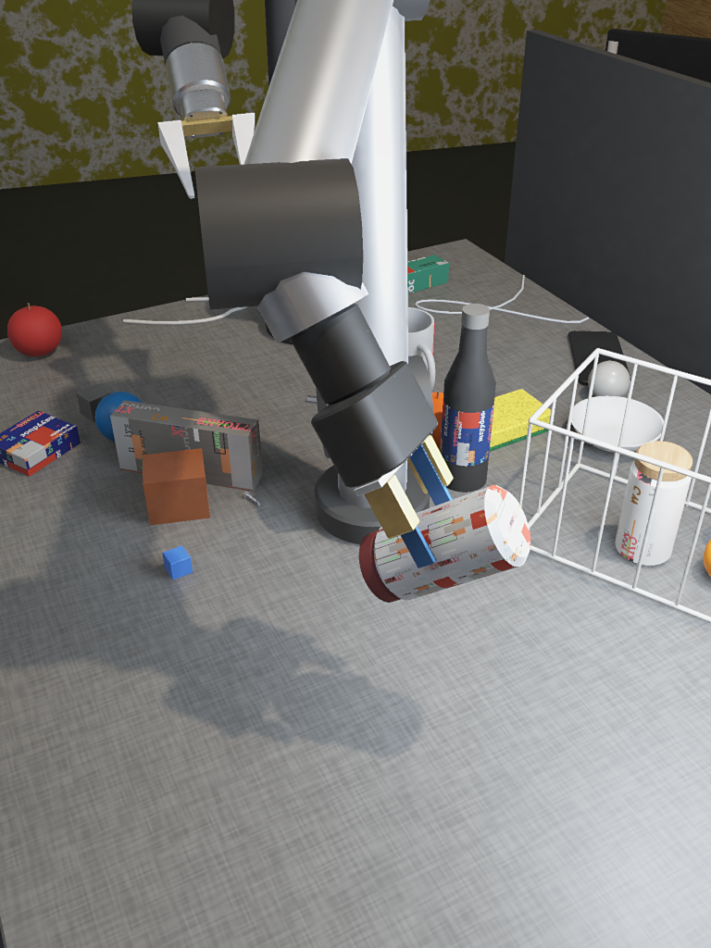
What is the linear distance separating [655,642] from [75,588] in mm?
611

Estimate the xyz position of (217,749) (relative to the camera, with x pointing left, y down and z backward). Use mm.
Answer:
(124, 247, -835)

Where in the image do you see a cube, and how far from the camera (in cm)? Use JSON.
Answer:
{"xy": [91, 400], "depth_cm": 125.0}

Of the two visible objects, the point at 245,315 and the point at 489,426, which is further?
the point at 245,315

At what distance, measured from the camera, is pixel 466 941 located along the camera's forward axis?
69.5cm

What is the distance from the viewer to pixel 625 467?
1.176 meters

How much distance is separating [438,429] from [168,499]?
34.0 cm

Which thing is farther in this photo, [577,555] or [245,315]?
[245,315]

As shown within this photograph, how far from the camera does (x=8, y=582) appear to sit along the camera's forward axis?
3.319 ft

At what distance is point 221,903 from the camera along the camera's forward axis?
0.720 metres

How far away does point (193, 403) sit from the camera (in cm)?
130.5

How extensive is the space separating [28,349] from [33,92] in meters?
3.000

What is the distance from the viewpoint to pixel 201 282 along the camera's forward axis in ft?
10.789

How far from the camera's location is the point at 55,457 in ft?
3.917

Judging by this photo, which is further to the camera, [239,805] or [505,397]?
[505,397]

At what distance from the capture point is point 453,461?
111.5cm

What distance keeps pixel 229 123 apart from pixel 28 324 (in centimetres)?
47.3

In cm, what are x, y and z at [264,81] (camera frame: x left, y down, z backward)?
(40.3, -173.1, -410.4)
